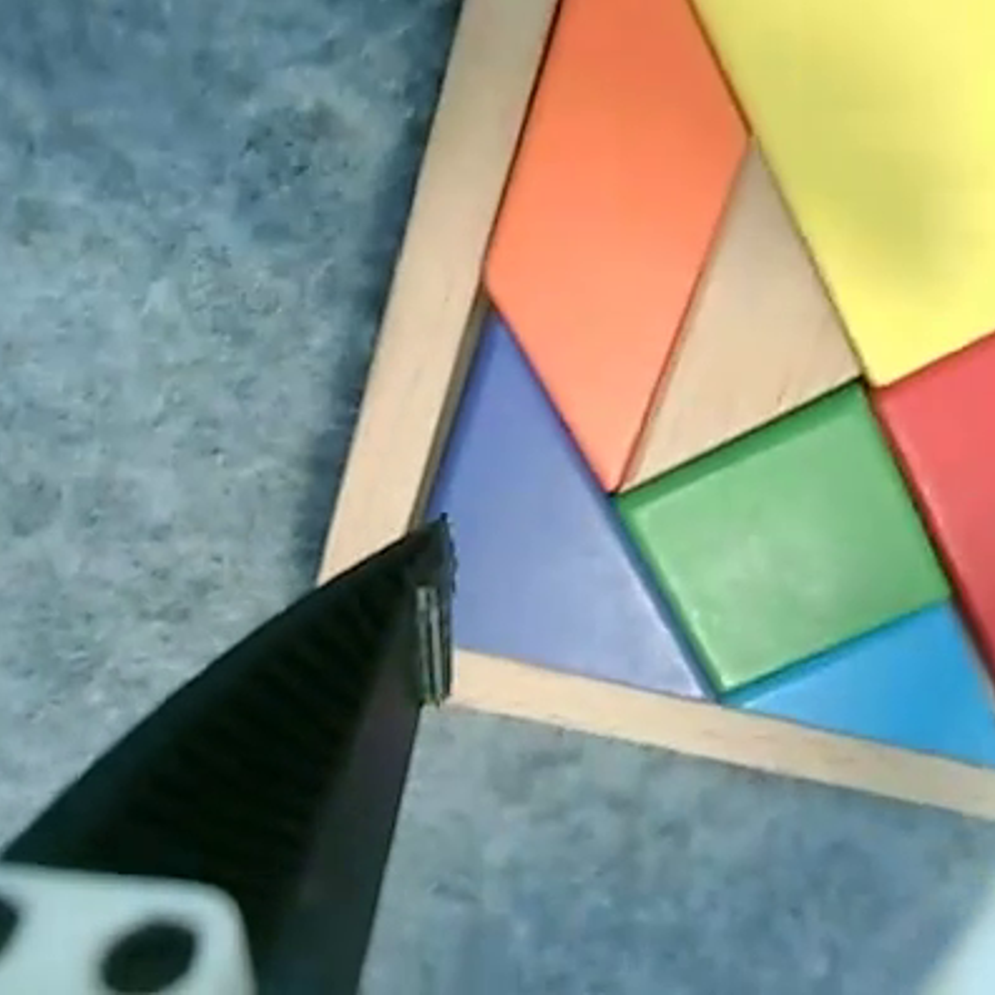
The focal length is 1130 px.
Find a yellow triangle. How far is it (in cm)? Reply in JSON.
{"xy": [935, 116], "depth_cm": 13.4}
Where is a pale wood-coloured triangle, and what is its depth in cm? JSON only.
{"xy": [760, 330], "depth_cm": 14.3}
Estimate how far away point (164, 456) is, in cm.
15.7
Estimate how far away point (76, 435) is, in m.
0.16
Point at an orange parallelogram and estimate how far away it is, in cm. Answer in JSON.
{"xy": [619, 214], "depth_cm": 13.8}
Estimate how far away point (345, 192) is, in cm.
14.5
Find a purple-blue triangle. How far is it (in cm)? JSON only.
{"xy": [541, 556], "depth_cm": 15.5}
